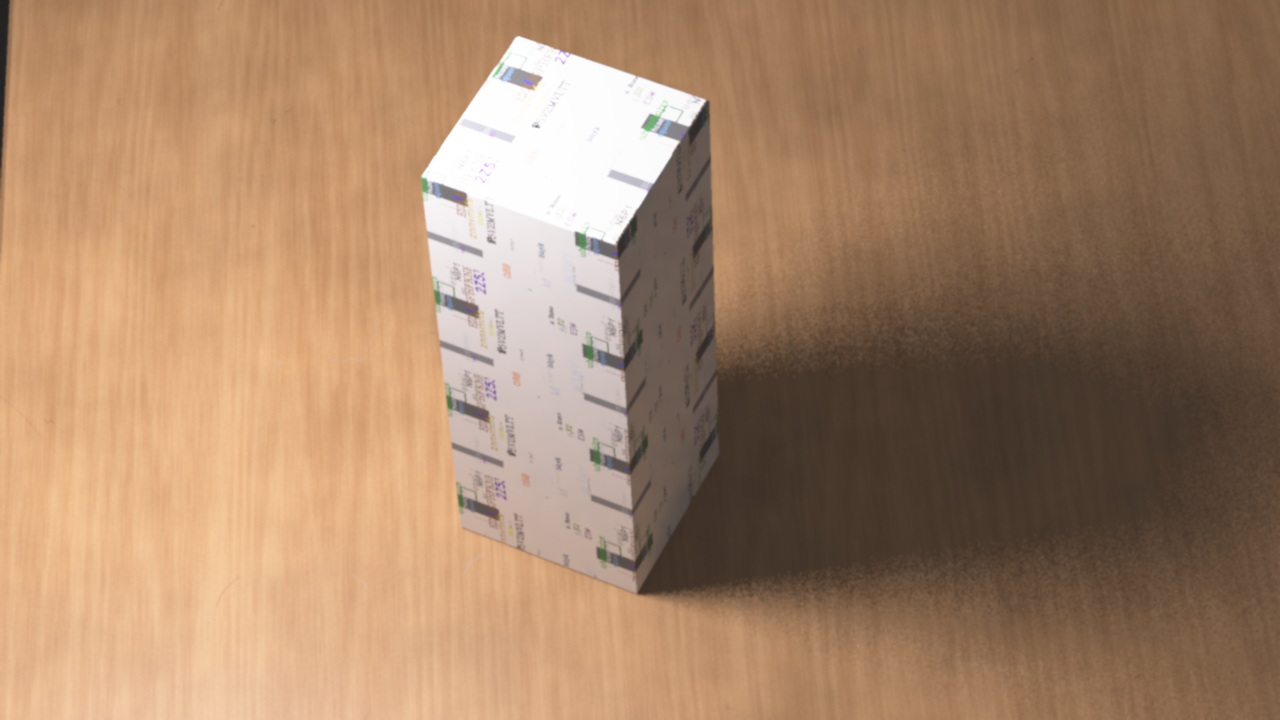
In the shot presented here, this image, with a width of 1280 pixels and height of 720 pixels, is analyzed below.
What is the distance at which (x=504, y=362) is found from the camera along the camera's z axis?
4.343 ft

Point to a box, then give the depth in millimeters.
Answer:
(576, 309), 1282 millimeters

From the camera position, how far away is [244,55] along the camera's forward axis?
156.4cm

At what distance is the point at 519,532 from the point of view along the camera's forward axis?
140.0cm

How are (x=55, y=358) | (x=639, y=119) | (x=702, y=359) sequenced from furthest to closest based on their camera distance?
(x=55, y=358), (x=702, y=359), (x=639, y=119)

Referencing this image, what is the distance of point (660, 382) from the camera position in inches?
52.63

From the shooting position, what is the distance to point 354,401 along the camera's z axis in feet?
4.77

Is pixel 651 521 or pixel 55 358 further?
pixel 55 358

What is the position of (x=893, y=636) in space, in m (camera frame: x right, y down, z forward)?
(0.089, 0.097, 1.381)

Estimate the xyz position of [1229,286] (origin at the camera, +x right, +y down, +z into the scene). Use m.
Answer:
(0.220, -0.027, 1.474)

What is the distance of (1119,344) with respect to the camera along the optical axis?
1459mm

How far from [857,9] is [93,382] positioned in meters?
0.34

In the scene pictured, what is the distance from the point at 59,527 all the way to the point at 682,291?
0.844ft

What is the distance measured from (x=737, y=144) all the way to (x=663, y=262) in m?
0.24

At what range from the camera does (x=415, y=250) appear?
1.50 m

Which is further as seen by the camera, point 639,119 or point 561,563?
point 561,563

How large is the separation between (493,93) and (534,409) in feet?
0.38

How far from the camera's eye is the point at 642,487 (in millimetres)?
1358
